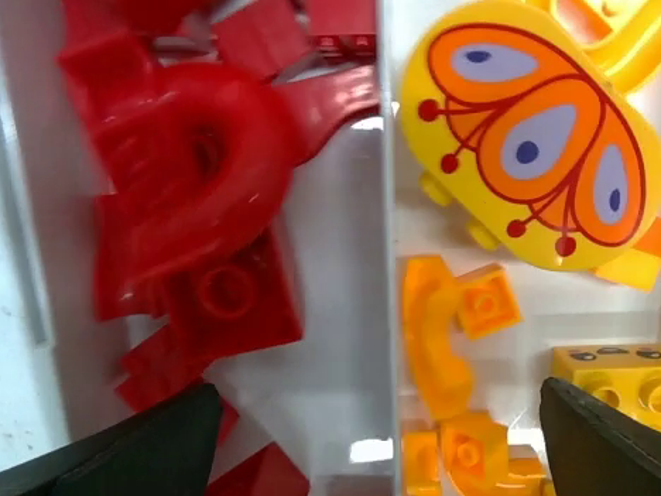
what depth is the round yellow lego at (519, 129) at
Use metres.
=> 0.12 m
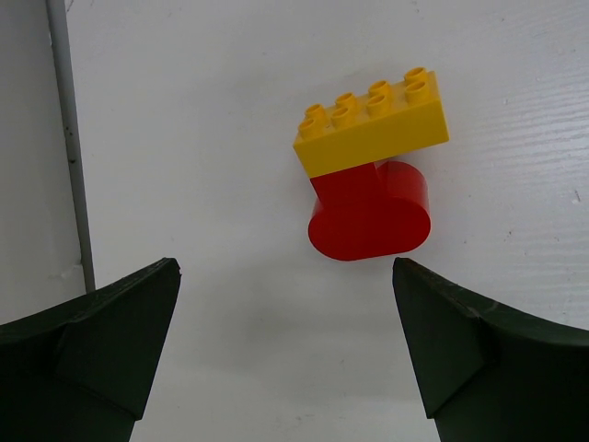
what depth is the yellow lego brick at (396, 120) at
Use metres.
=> 0.14 m
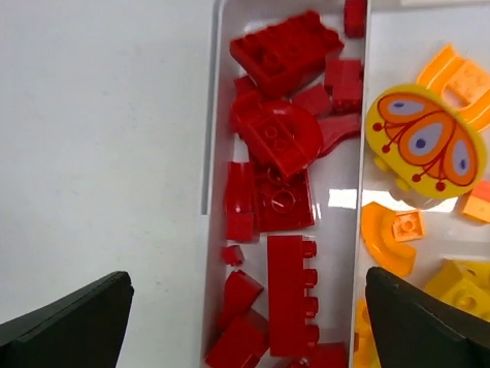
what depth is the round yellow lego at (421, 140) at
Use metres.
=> 0.20 m
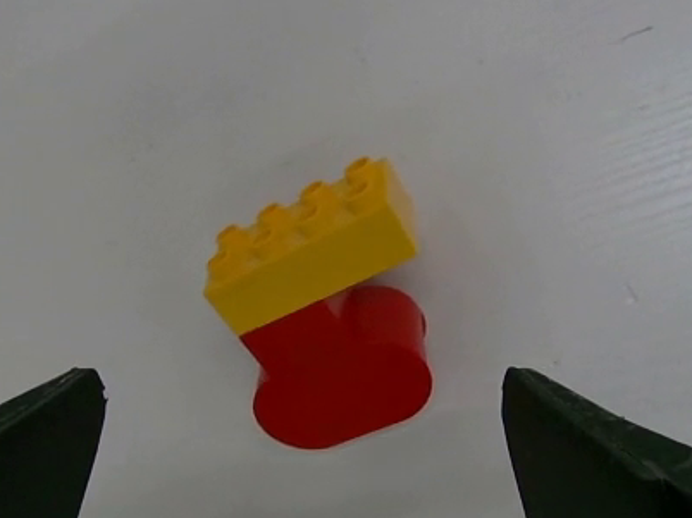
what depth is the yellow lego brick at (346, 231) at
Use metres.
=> 0.19 m
